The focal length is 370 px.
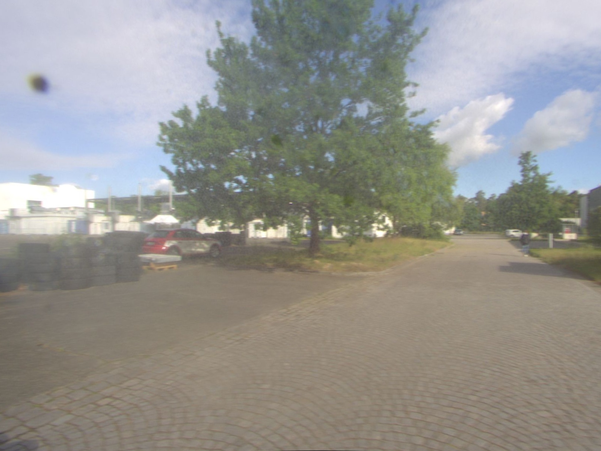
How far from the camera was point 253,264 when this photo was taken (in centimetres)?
1474

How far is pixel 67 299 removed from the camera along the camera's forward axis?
25.8ft

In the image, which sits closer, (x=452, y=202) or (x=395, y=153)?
(x=395, y=153)

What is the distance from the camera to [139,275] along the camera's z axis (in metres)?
10.8

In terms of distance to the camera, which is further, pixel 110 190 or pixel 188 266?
pixel 110 190

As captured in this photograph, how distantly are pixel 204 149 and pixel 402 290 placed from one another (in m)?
8.23

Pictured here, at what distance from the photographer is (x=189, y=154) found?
12.8m

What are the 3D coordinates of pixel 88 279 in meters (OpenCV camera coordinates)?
(-5.37, 1.33, 9.63)

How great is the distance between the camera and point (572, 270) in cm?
1358

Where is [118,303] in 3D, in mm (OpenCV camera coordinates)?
(-3616, 1498, 7492)

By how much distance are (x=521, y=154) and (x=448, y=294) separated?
2405 inches

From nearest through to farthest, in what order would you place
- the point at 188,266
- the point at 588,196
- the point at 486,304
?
the point at 486,304 < the point at 188,266 < the point at 588,196

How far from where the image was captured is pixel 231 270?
13.7m

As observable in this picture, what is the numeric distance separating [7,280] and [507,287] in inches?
491

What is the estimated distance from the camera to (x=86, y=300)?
25.7 feet

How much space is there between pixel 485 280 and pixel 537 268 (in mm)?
4878

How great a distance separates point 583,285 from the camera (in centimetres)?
997

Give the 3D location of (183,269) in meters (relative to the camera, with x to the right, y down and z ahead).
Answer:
(-4.40, 1.58, 14.09)

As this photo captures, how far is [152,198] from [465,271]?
67.7 meters

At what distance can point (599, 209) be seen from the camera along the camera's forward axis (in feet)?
79.9

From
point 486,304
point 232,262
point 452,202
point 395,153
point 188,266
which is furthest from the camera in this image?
point 452,202

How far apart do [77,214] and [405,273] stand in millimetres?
84555

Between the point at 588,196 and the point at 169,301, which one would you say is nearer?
the point at 169,301
